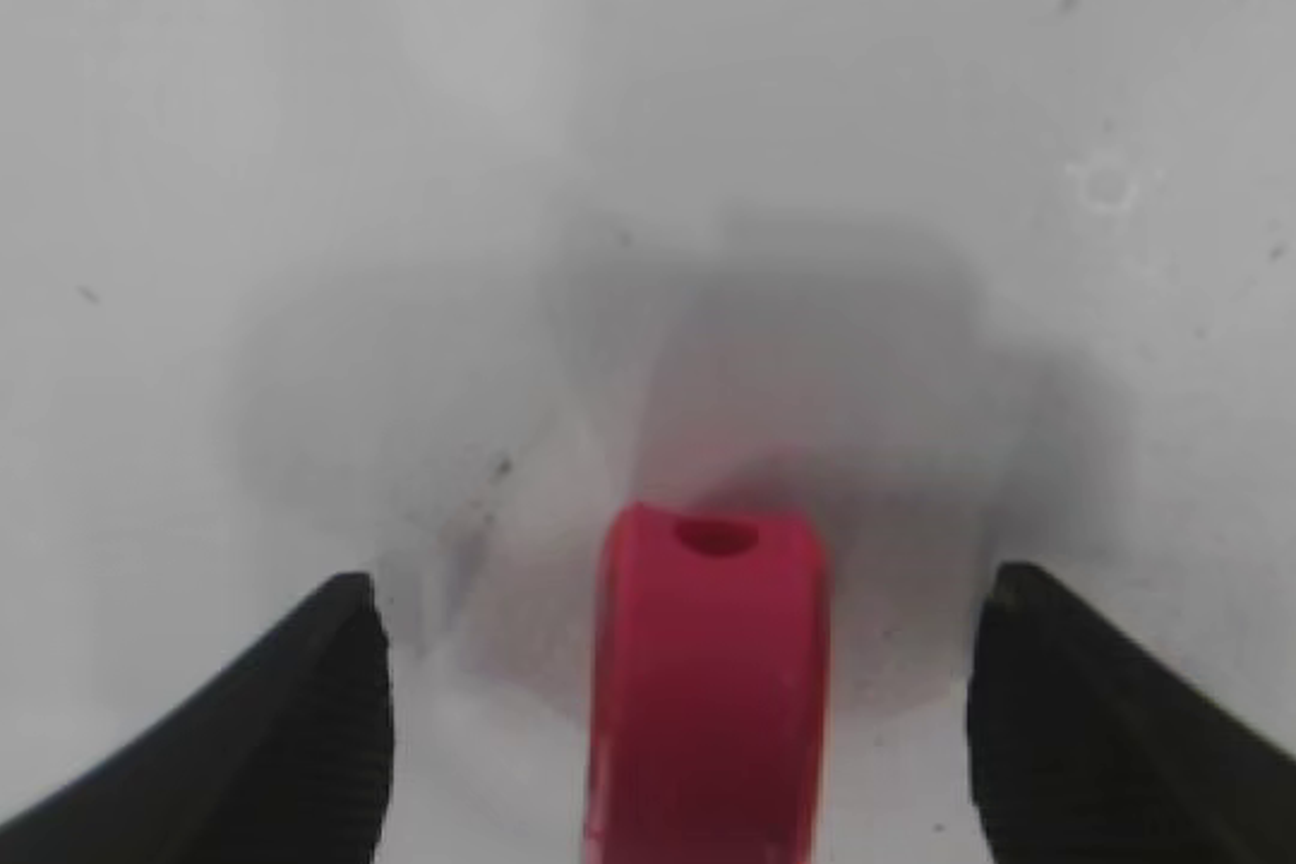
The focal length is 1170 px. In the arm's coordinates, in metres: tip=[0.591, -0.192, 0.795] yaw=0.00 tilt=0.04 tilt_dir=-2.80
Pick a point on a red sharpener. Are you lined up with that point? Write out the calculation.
Red sharpener: at (706, 738)
Going straight down, the gripper lands at: (675, 606)
Gap right in the image ≈ 0.003 m
Gap up in the image ≈ 0.005 m (measured in the arm's xy plane; from this camera angle, the point appears below the landing spot)
Image right, in the arm's axes = (cos(yaw), sin(yaw)) = (cos(0.00), sin(0.00)) = (1.000, 0.000)
Image up, in the arm's axes = (-sin(yaw), cos(yaw)) = (0.000, 1.000)
Move = gap right * image right + gap up * image up = 0.003 * (1.000, 0.000) + 0.005 * (0.000, 1.000) = (0.003, 0.005) m
Target = tip + move = (0.591, -0.192) + (0.003, 0.005) = (0.594, -0.187) m
Distance to move = sqrt(0.003^2 + 0.005^2) = 0.006 m
Lined up (within 0.02 m)? 0.006 < 0.02, so yes
